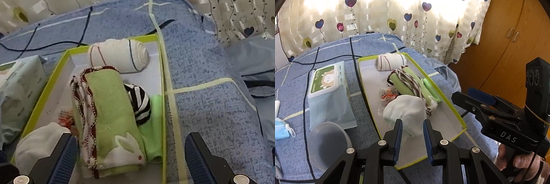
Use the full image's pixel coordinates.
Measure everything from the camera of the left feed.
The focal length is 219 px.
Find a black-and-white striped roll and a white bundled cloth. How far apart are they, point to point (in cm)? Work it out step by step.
Black-and-white striped roll: pixel (141, 105), depth ≈ 22.3 cm
White bundled cloth: pixel (39, 148), depth ≈ 16.8 cm
Difference across the image ≈ 9.4 cm
Depth difference = 22.3 − 16.8 = 5.5 cm
Straight-line distance = √(difference across the image² + depth difference²) = √(9.4² + 5.5²) = 10.9 cm
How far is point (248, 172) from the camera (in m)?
0.161
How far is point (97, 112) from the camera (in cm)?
19.4
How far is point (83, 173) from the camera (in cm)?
18.0
